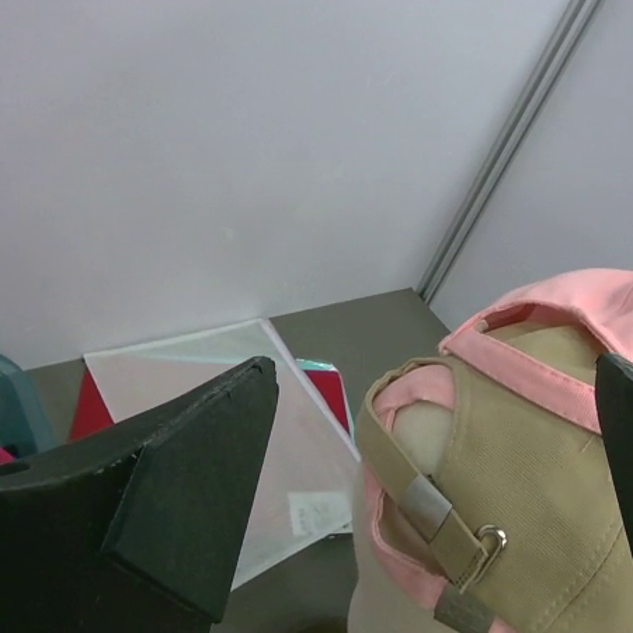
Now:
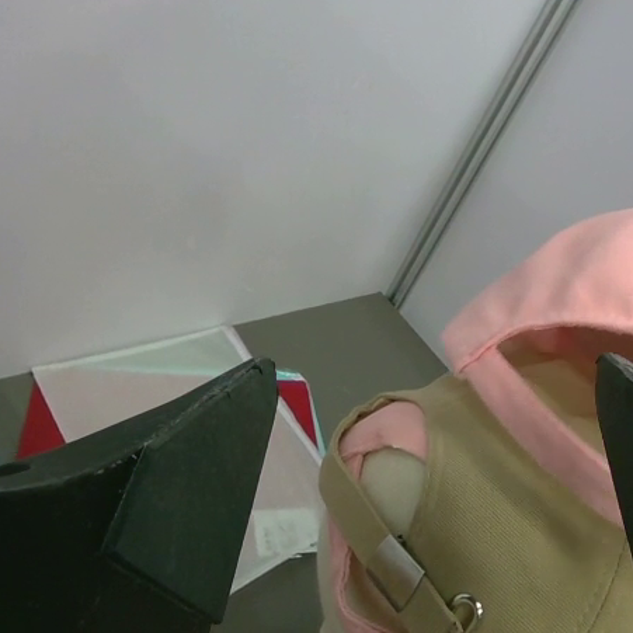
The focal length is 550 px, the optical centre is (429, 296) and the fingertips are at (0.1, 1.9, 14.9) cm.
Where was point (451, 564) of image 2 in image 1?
[476, 499]
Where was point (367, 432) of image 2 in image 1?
[399, 391]
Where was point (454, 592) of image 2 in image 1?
[479, 524]
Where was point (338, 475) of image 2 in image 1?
[373, 427]
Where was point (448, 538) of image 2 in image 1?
[474, 476]
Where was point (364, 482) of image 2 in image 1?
[396, 432]
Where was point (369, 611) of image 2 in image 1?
[402, 543]
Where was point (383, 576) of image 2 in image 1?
[413, 511]
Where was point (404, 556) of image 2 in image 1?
[434, 492]
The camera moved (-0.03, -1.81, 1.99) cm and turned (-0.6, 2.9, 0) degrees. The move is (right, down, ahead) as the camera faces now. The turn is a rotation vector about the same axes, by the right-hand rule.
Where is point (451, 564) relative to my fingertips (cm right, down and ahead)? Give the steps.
Match in image 1: (476, 499)
Lens distortion: small
Corrected for the turn = (476, 499) rotated by (0.6, -2.9, 0) degrees = (448, 492)
Shift in y = 492 - 564 = -72 px
Pixels from centre = 492 - 296 = 196 px
Depth = (focal length * move down - pixels from centre * move ahead) / shift = (550 * (-1.81) - 196 * 1.99) / (-72) = (-995.5 - 390.04) / (-72) = -1385.54 / (-72) = 19.2 cm
Right of the camera = (x - centre x) * depth / focal length = (451 - 429) * 19.2 / 550 = 0.8 cm
Down from the camera = (y - centre y) * depth / focal length = (564 - 296) * 19.2 / 550 = 9.4 cm
Offset = (right, down, depth) - fingertips = (0.8, 9.4, 19.2) - (0.1, 1.9, 14.9) = (0.7, 7.5, 4.3) cm
Between the fingers? no
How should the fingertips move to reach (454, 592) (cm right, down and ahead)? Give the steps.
Match in image 1: (479, 524)
Lens distortion: small
Corrected for the turn = (479, 524) rotated by (0.6, -2.9, 0) degrees = (451, 517)
Shift in y = 517 - 592 = -75 px
Pixels from centre = 517 - 296 = 221 px
Depth = (focal length * move down - pixels from centre * move ahead) / shift = (550 * (-1.81) - 221 * 1.99) / (-75) = (-995.5 - 439.79) / (-75) = -1435.29 / (-75) = 19.1 cm
Right of the camera = (x - centre x) * depth / focal length = (454 - 429) * 19.1 / 550 = 0.9 cm
Down from the camera = (y - centre y) * depth / focal length = (592 - 296) * 19.1 / 550 = 10.3 cm
Offset = (right, down, depth) - fingertips = (0.9, 10.3, 19.1) - (0.1, 1.9, 14.9) = (0.8, 8.4, 4.2) cm
Between the fingers? no
